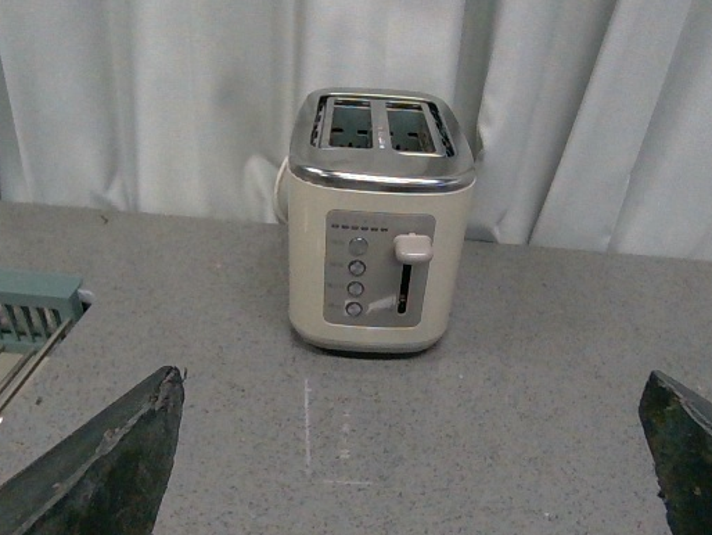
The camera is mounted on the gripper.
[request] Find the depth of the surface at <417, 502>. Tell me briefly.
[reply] 38.3 cm, roughly.
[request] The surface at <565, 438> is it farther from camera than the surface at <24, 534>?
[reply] Yes.
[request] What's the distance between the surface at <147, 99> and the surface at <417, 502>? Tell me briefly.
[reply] Best guess: 54.4 cm.
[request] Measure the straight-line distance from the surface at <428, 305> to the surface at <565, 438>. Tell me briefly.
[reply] 15.4 cm or so.
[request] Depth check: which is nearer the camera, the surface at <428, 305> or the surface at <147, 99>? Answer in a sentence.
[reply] Pretty sure it's the surface at <428, 305>.
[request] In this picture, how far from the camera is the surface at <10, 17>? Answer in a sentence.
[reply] The camera is 60.6 cm from the surface at <10, 17>.
